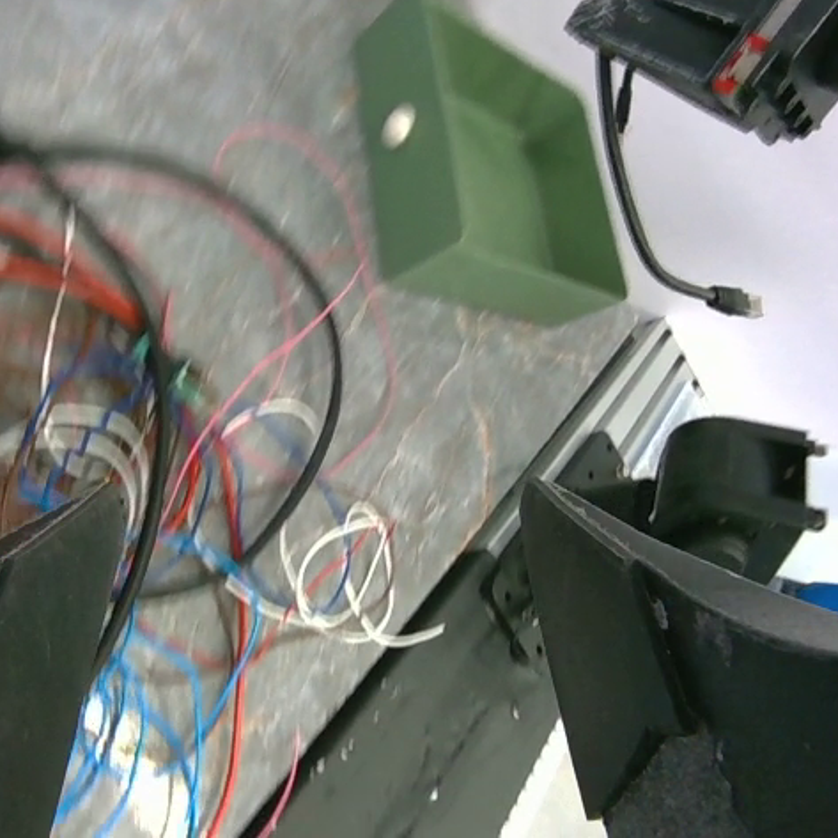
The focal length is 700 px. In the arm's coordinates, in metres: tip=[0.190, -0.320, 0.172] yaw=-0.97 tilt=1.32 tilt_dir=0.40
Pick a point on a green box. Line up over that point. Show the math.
Green box: pixel (489, 201)
Spot straight below the gripper: (66, 583)
Error right in the image ≈ 0.278 m
Error up in the image ≈ 0.308 m
Image right, in the arm's axes = (cos(yaw), sin(yaw)) = (cos(-0.97), sin(-0.97)) = (0.565, -0.825)
Image up, in the arm's axes = (-sin(yaw), cos(yaw)) = (0.825, 0.565)
Move = error right × image right + error up × image up = 0.278 × (0.565, -0.825) + 0.308 × (0.825, 0.565) = (0.411, -0.055) m
New position = tip + move = (0.190, -0.320) + (0.411, -0.055) = (0.601, -0.375) m
Distance to move = √(0.411² + (-0.055)²) = 0.415 m
Lined up before moving (within 0.02 m)? 0.415 ≥ 0.02, so no
